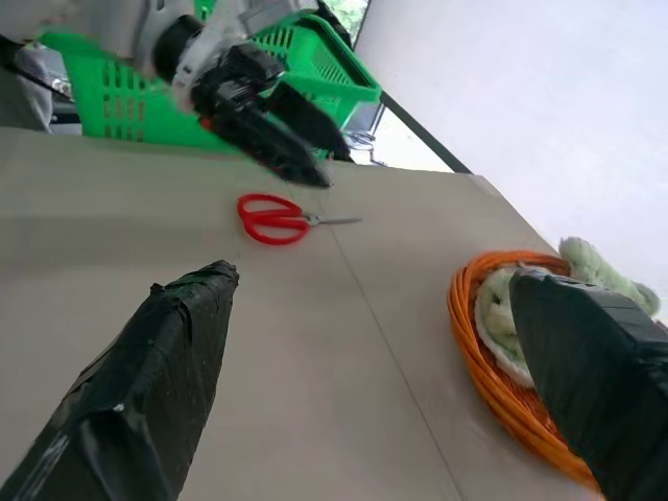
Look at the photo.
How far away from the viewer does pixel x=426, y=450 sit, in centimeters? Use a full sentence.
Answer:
Pixel x=426, y=450 sits 32.6 cm from the camera.
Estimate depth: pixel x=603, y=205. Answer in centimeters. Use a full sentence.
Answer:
Measured from the camera, pixel x=603, y=205 is 73.2 cm away.
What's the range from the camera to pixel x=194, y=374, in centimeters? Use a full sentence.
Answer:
Pixel x=194, y=374 is at a depth of 7.5 cm.
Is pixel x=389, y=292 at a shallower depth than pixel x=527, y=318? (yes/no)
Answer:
no
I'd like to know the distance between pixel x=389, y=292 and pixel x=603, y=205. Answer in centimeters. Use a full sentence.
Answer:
The straight-line distance between pixel x=389, y=292 and pixel x=603, y=205 is 52.8 cm.
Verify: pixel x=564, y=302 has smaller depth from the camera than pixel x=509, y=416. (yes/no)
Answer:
yes
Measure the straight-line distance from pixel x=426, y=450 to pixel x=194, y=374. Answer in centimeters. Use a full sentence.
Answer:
The distance separating pixel x=426, y=450 and pixel x=194, y=374 is roughly 30.4 cm.
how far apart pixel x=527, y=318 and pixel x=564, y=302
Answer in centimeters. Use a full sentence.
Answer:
The estimated distance from pixel x=564, y=302 to pixel x=527, y=318 is 1.4 cm.
